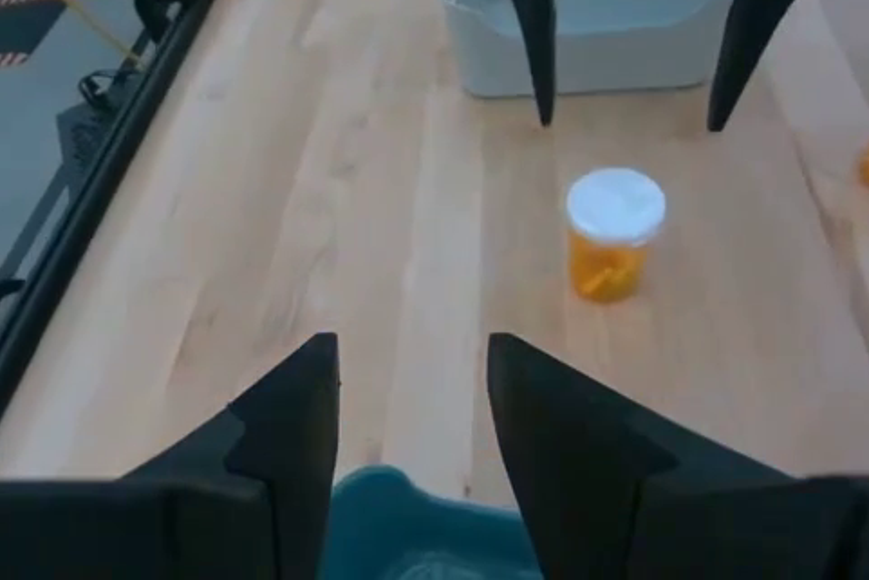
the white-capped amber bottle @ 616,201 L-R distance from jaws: right 11.3 cm
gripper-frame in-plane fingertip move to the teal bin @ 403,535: right 0.8 cm, down 14.6 cm
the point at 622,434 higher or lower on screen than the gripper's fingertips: lower
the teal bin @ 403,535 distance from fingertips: 17.9 cm
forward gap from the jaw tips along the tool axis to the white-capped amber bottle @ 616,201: 18.1 cm
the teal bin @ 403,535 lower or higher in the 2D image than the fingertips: lower
